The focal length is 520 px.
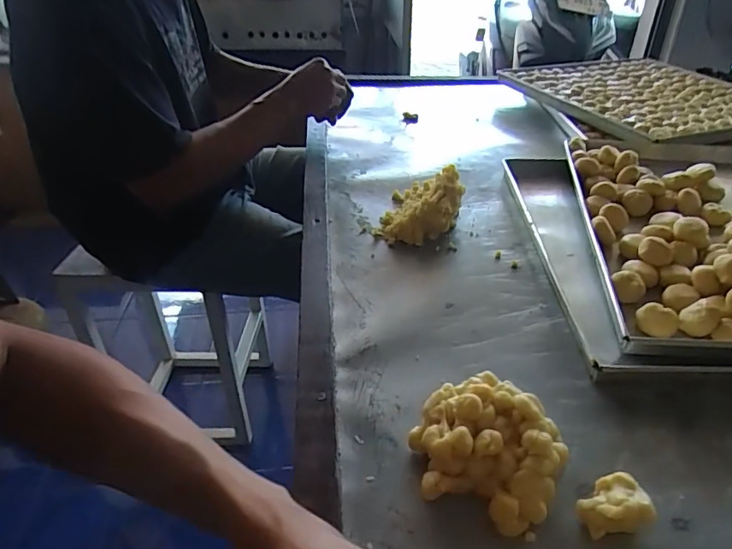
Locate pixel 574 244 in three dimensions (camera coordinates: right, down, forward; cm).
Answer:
(28.6, -4.0, 68.4)

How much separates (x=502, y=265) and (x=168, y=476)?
467 millimetres

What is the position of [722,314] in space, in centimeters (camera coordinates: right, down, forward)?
(37.7, 4.2, 51.6)

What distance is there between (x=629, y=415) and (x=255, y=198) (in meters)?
0.772

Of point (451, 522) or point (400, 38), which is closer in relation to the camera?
point (451, 522)

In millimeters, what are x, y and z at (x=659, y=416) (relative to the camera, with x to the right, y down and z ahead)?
(273, 133, 458)

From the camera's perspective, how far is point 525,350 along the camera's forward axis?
542 millimetres

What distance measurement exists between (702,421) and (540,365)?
15.3 cm

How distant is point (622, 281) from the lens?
56.9 cm

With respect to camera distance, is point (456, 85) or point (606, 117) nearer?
point (606, 117)

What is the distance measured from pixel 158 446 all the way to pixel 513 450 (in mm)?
259

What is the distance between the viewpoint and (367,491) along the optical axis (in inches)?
16.29

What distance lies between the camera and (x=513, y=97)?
1.141 meters

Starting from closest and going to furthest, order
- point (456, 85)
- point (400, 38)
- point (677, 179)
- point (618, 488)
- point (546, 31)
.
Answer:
point (618, 488)
point (677, 179)
point (456, 85)
point (546, 31)
point (400, 38)

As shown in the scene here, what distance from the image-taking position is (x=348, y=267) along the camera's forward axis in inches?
26.36

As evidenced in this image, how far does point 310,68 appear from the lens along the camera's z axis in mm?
874

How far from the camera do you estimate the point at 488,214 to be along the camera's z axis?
772mm

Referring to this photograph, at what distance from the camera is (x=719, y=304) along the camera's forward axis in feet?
1.703

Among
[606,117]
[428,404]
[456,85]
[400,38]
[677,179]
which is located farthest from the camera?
[400,38]

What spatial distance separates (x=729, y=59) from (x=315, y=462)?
193.0 cm

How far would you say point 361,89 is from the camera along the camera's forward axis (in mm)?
1288

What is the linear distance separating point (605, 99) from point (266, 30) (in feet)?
5.555

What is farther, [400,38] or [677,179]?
[400,38]
